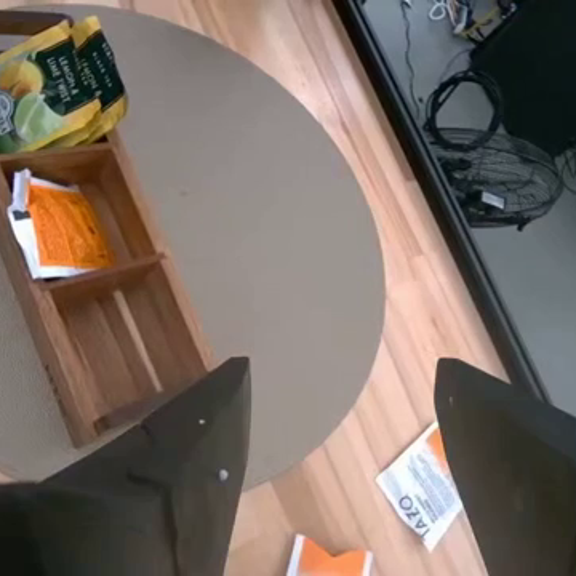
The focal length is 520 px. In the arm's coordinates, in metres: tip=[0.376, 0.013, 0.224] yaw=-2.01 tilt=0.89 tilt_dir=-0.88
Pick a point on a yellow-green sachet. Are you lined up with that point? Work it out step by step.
Yellow-green sachet: pixel (50, 80)
Going straight down, the gripper lands at: (125, 469)
Gap right in the image ≈ -0.085 m
Gap up in the image ≈ 0.207 m
Image right, in the arm's axes = (cos(yaw), sin(yaw)) = (cos(-2.01), sin(-2.01)) = (-0.425, -0.905)
Image up, in the arm's axes = (-sin(yaw), cos(yaw)) = (0.905, -0.425)
Move = gap right × image right + gap up × image up = -0.085 × (-0.425, -0.905) + 0.207 × (0.905, -0.425) = (0.223, -0.011) m
New position = tip + move = (0.376, 0.013) + (0.223, -0.011) = (0.599, 0.002) m
Distance to move = √(0.223² + (-0.011)²) = 0.223 m
Lined up (within 0.02 m)? 0.223 ≥ 0.02, so no
